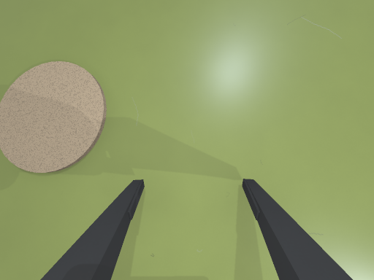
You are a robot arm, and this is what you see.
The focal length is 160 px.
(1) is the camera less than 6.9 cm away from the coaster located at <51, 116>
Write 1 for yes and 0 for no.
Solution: 0
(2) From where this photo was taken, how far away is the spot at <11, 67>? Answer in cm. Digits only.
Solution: 15.2
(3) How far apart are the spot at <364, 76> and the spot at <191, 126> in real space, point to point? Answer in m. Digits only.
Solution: 0.135
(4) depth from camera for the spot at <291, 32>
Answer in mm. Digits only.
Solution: 134
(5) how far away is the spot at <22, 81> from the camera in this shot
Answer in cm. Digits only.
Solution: 14.4
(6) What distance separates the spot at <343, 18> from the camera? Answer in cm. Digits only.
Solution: 13.2
